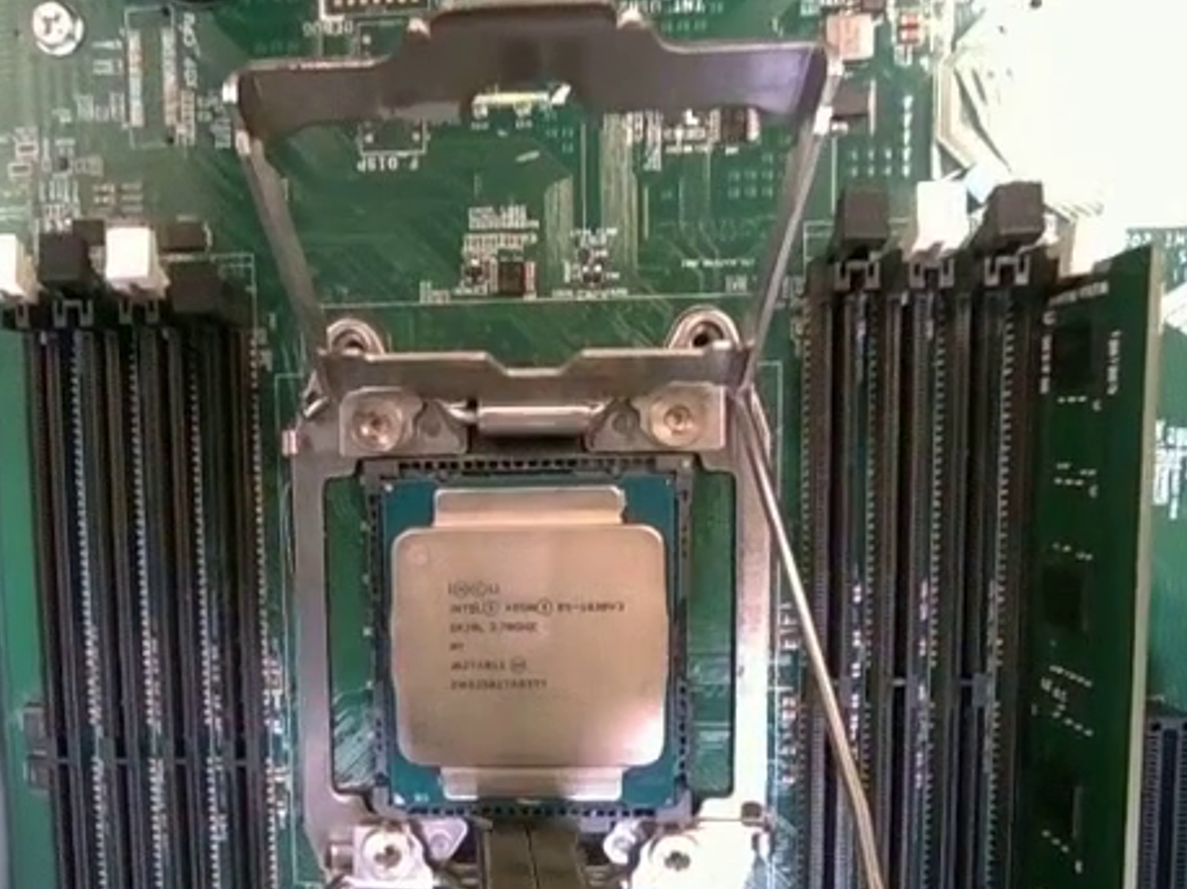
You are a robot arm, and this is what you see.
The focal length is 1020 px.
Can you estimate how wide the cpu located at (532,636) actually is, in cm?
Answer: 4.4 centimetres
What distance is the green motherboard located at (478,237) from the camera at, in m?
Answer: 0.163 metres
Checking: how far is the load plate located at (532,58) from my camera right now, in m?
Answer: 0.099 metres
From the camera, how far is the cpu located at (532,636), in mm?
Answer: 161 millimetres
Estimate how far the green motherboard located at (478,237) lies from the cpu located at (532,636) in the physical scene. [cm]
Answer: 6.4 centimetres
